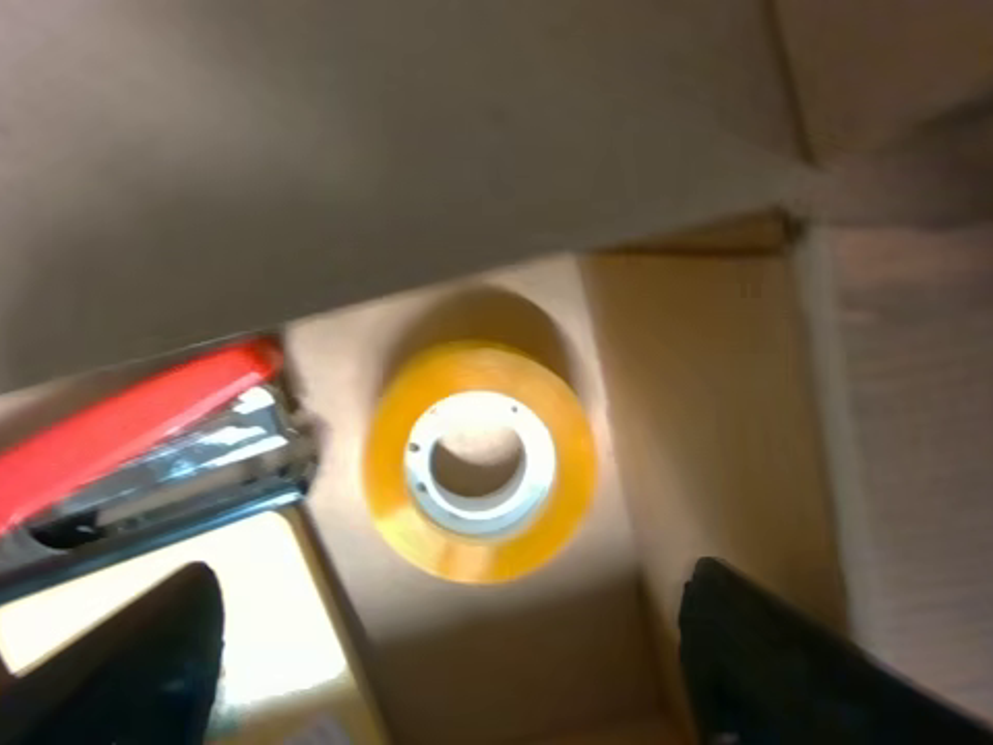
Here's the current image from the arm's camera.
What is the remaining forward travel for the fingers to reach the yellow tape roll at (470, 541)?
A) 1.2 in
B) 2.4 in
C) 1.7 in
B) 2.4 in

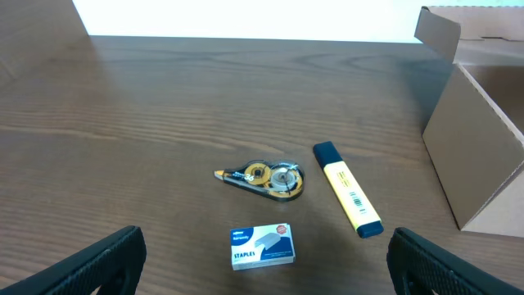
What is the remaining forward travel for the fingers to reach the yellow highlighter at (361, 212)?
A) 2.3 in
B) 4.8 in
B) 4.8 in

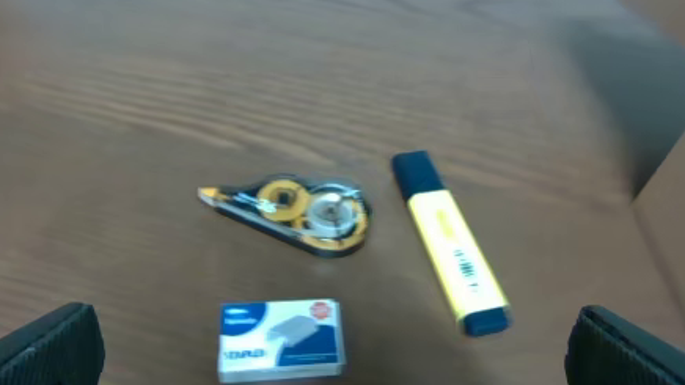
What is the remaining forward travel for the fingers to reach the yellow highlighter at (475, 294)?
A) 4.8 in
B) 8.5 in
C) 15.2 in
A) 4.8 in

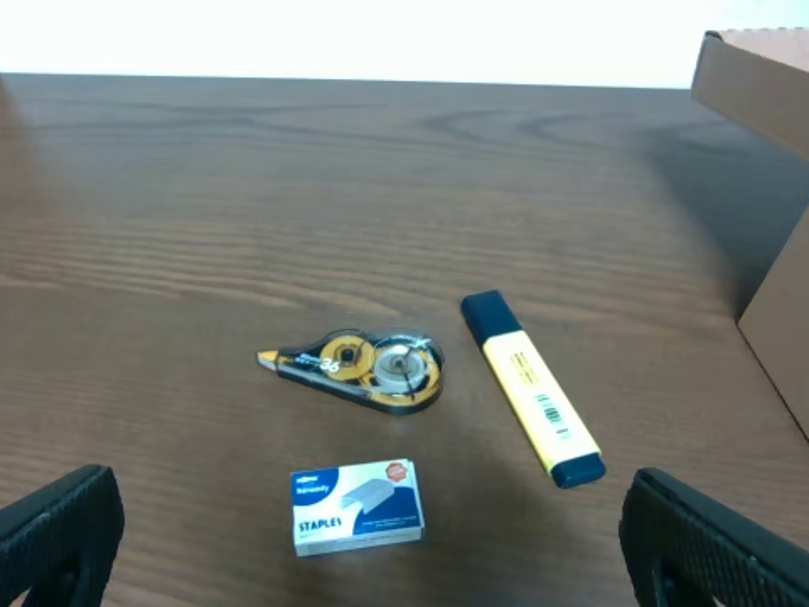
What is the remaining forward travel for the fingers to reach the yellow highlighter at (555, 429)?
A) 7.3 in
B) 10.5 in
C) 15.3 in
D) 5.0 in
D) 5.0 in

